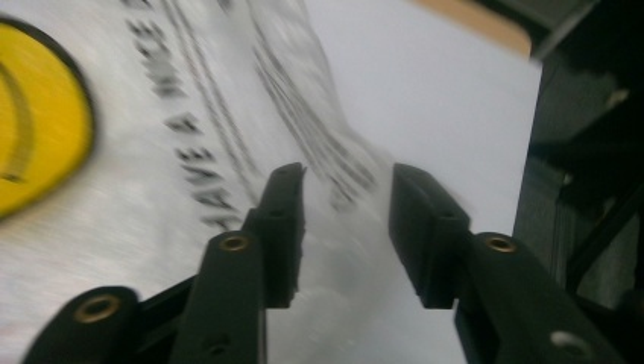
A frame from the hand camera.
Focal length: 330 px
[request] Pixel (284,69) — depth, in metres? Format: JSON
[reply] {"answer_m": 0.201}
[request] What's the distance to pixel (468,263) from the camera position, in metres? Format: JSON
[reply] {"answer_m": 0.070}
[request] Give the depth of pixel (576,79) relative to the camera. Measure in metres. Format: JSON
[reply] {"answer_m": 1.618}
